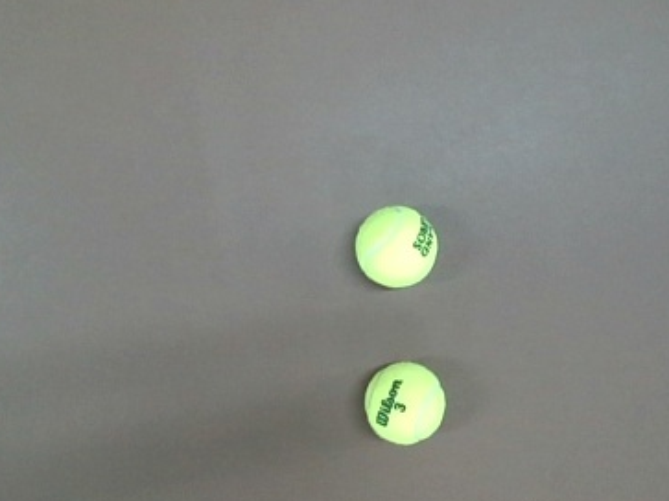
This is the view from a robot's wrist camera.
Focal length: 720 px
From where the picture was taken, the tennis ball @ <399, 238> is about 565 mm away.
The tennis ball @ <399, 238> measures 65 mm across.
